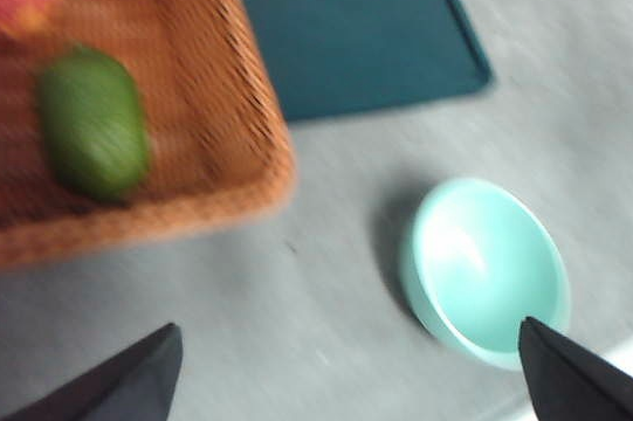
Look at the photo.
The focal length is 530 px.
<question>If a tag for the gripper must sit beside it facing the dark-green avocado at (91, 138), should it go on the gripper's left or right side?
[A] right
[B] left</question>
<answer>[B]</answer>
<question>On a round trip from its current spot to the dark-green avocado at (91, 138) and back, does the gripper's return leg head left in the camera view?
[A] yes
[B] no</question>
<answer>[B]</answer>
